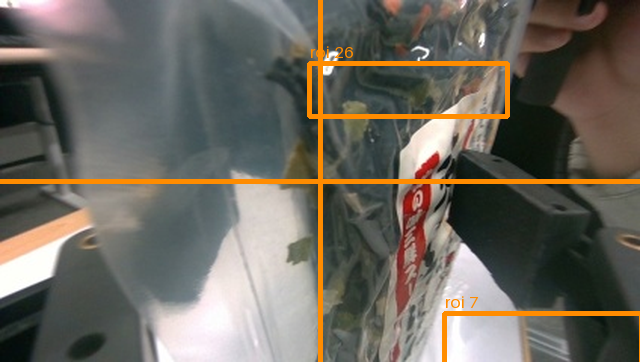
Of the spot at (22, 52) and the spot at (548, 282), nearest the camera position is the spot at (548, 282).
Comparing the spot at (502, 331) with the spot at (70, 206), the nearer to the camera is the spot at (502, 331).
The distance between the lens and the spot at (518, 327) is 337 mm.
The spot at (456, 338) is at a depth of 319 mm.
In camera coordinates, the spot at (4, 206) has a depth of 1474 mm.
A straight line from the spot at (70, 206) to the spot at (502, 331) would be 1798 mm long.
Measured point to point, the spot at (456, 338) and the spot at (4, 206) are 1946 mm apart.
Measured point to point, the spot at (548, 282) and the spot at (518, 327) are 326 mm apart.
